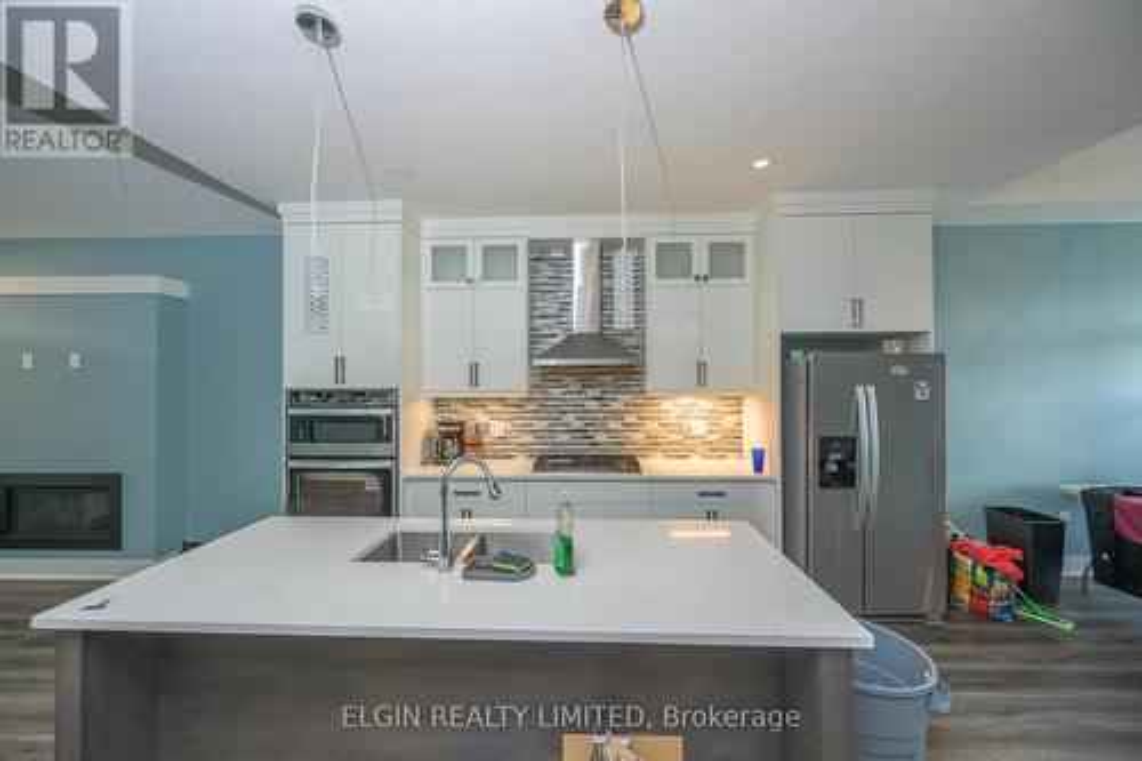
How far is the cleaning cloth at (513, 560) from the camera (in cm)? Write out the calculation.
Opposite edges: (492, 558), (533, 568)
Real size ≈ 13.4 cm
Size in pixels = √((533 − 492)² + (568 − 558)²) = 42 px
Focal length ≈ 540 px
Depth = focal length × real size ÷ size in pixels = 540 × 13.4 ÷ 42 = 172.3 cm
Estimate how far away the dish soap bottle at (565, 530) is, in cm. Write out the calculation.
Opposite edges: (564, 492), (567, 577)
Real size ≈ 26.8 cm
Size in pixels = √((567 − 564)² + (577 − 492)²) = 85 px
Depth = focal length × real size ÷ size in pixels = 540 × 26.8 ÷ 85 = 170.3 cm
